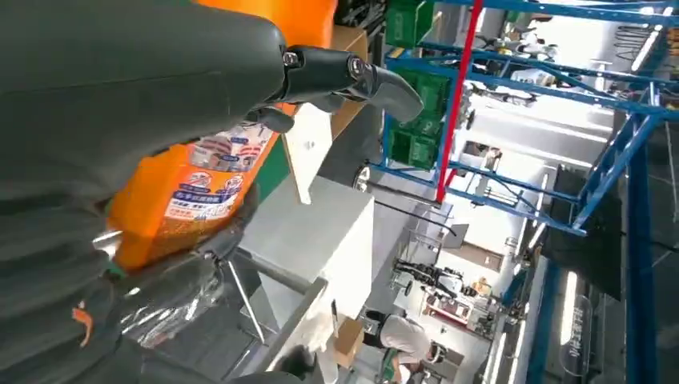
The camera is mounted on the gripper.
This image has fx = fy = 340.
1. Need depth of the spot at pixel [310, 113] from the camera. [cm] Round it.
About 71 cm
